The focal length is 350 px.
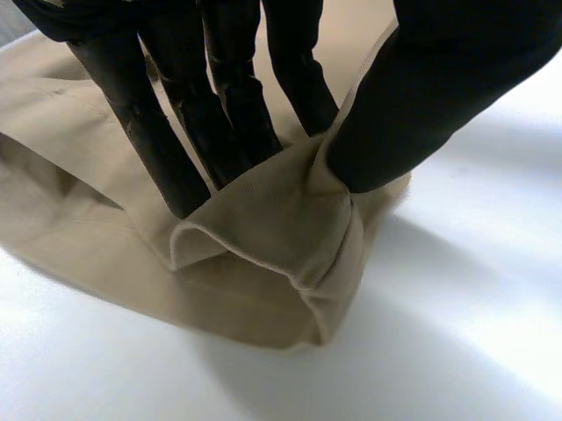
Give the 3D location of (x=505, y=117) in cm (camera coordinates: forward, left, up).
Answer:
(31.9, -20.8, 8.9)

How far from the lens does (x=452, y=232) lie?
10.00 inches

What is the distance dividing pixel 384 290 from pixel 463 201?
10.3 cm

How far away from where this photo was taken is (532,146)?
295mm

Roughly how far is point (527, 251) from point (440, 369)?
11.0cm

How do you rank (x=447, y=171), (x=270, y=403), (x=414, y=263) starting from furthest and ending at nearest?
(x=447, y=171), (x=414, y=263), (x=270, y=403)

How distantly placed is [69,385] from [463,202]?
304 mm

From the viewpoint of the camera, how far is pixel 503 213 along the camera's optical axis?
0.260 meters

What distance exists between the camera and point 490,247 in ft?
0.802

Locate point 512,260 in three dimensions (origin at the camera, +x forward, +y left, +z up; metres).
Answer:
(0.237, -0.160, -0.033)

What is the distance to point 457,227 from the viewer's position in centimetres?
25.7

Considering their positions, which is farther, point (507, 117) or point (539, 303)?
point (507, 117)

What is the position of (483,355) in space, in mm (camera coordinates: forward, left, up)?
(204, -121, -85)

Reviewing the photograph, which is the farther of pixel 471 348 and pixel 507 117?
pixel 507 117

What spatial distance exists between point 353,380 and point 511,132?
259 millimetres

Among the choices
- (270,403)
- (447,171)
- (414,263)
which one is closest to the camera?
(270,403)

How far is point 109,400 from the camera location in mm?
207

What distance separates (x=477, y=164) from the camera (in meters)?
0.289

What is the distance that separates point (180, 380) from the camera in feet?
0.690

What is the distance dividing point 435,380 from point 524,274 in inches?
3.92

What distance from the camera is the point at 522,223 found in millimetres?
254

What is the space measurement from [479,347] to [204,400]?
16.8 cm
